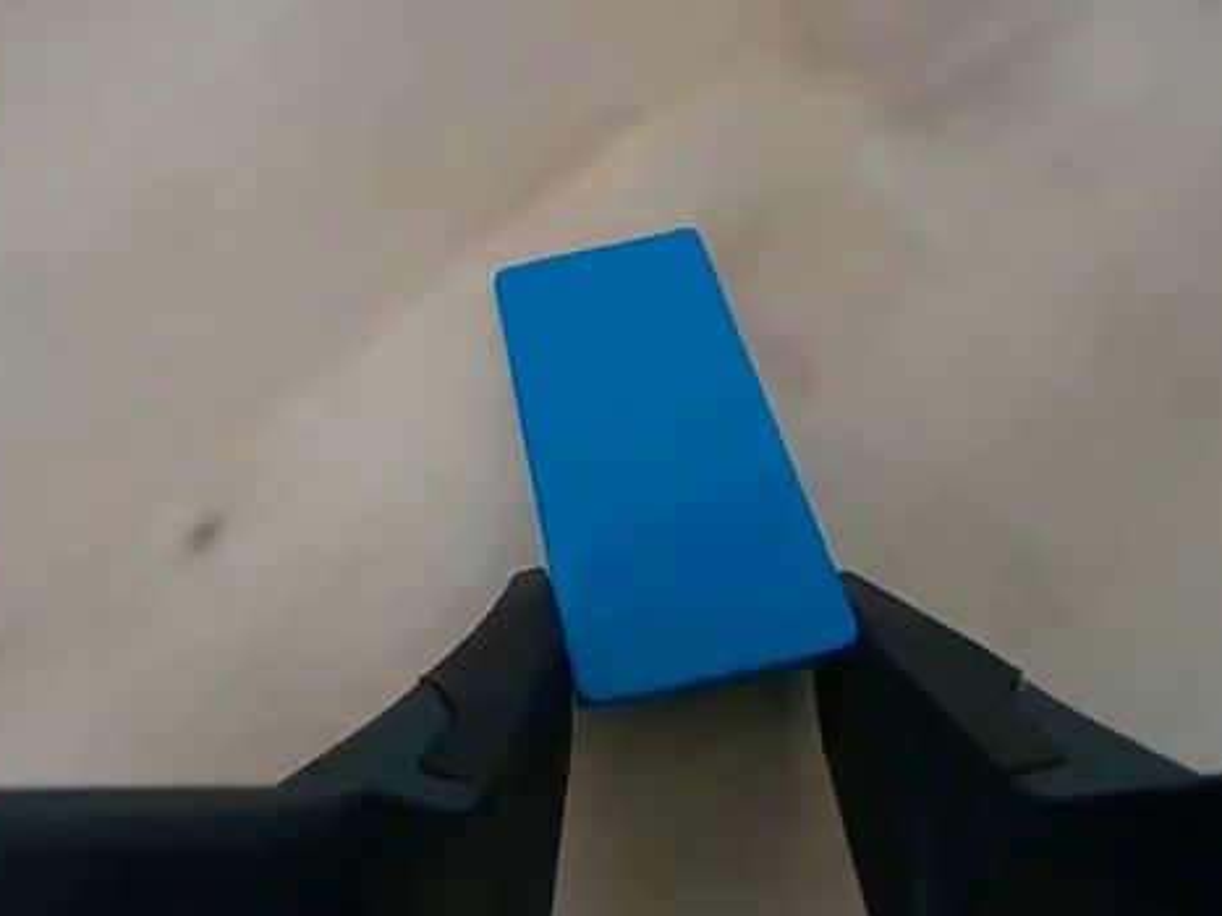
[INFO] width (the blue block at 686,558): 29 mm
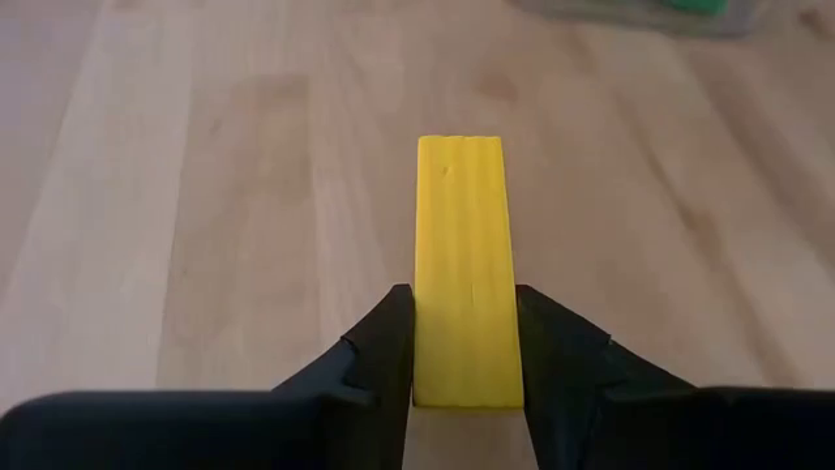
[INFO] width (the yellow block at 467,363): 23 mm
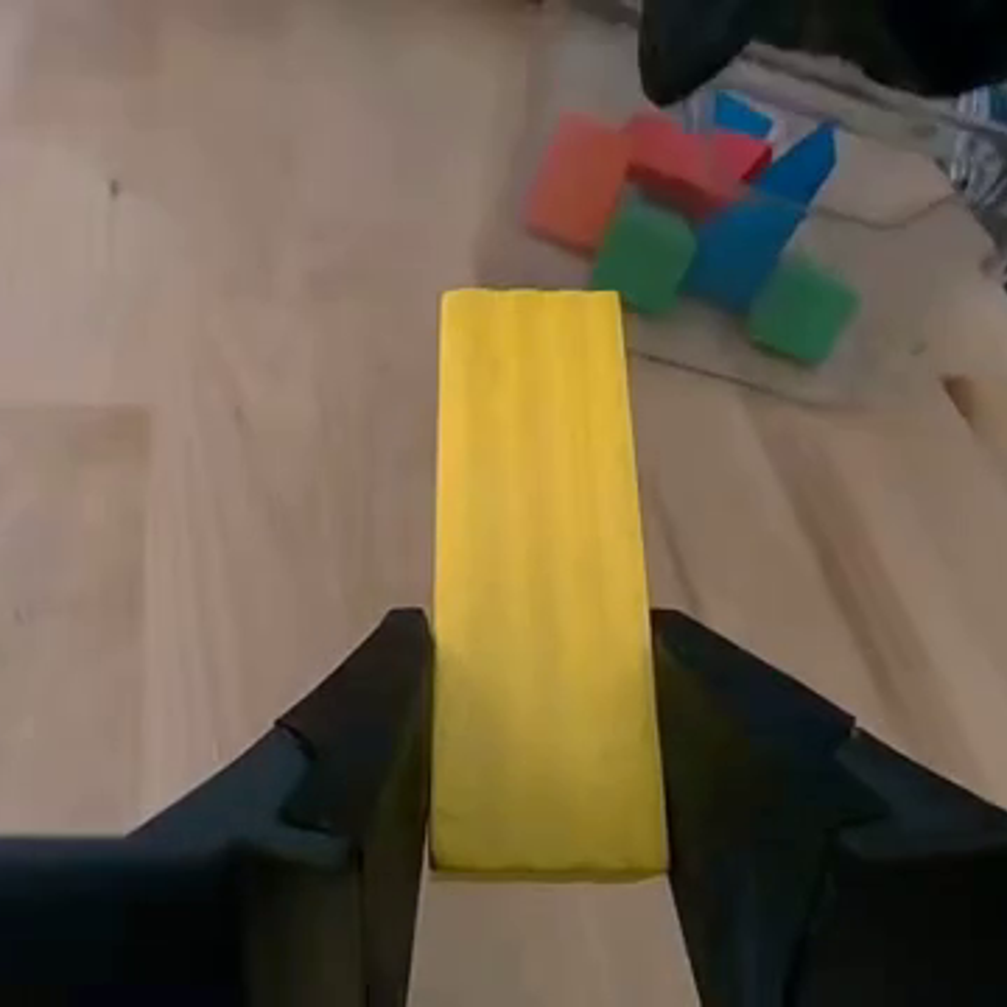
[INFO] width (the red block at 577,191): 30 mm
